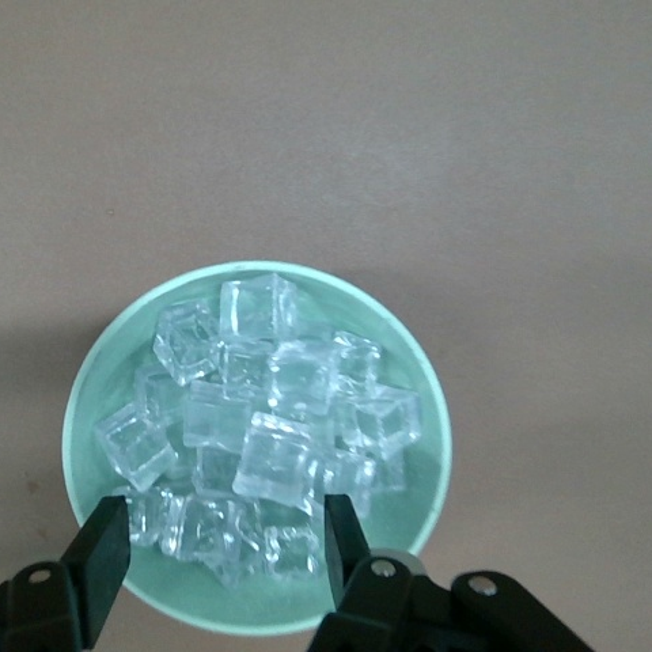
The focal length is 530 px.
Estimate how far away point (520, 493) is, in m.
0.238
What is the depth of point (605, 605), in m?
0.245
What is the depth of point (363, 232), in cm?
22.3
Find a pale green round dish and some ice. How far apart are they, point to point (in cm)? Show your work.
Pale green round dish: pixel (264, 607), depth ≈ 19.3 cm
Ice: pixel (185, 338), depth ≈ 18.8 cm
Offset across the image ≈ 10.4 cm
Depth offset = 19.3 - 18.8 = 0.5 cm
Distance = √(offset across the image² + depth offset²) = √(10.4² + 0.5²) = 10.4 cm
